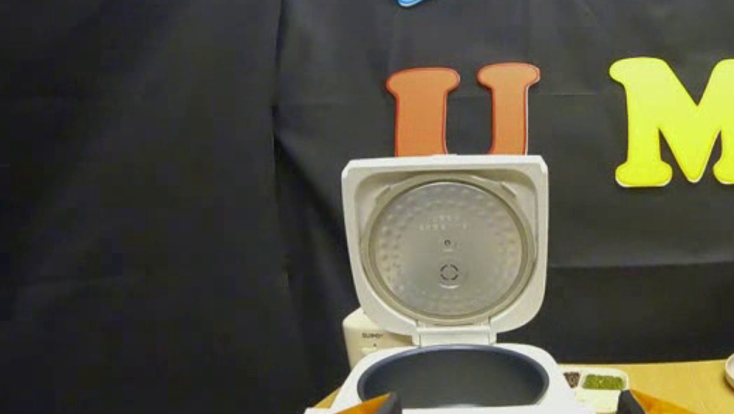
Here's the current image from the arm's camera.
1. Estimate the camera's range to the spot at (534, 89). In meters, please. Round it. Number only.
0.81
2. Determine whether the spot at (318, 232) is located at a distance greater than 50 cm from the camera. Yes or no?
yes
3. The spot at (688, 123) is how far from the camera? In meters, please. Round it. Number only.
0.69
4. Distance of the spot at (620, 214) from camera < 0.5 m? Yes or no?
no
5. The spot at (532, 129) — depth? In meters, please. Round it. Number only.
0.82
